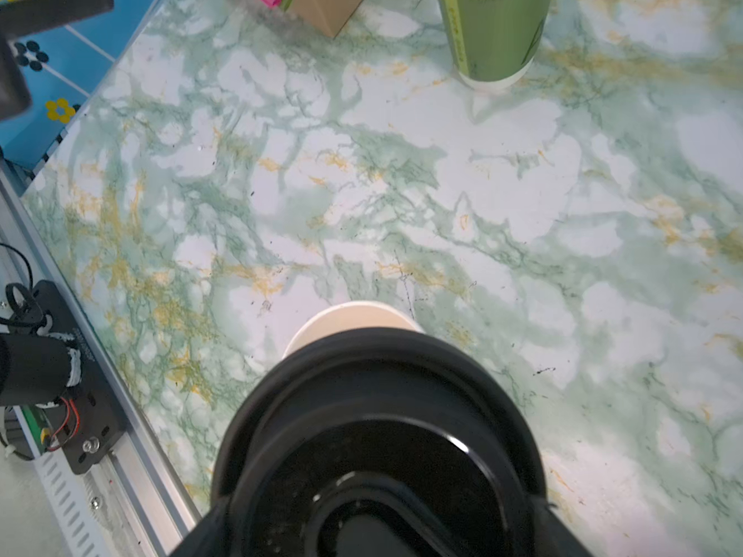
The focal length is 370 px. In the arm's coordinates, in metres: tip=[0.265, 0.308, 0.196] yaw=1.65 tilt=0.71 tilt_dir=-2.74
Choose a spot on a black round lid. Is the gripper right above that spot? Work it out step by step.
Black round lid: at (382, 459)
Where the gripper would land: (367, 519)
Offset right in the picture ≈ 0.007 m
Offset up in the picture ≈ 0.016 m
Picture right, in the arm's axes = (cos(yaw), sin(yaw)) = (cos(1.65), sin(1.65)) = (-0.079, 0.997)
Picture up, in the arm's axes = (-sin(yaw), cos(yaw)) = (-0.997, -0.079)
Move = offset right × picture right + offset up × picture up = 0.007 × (-0.079, 0.997) + 0.016 × (-0.997, -0.079) = (-0.017, 0.006) m
New position = tip + move = (0.265, 0.308) + (-0.017, 0.006) = (0.248, 0.314) m
Length of the move = √((-0.017)² + 0.006²) = 0.018 m
Lined up (within 0.02 m)? 0.018 < 0.02, so yes
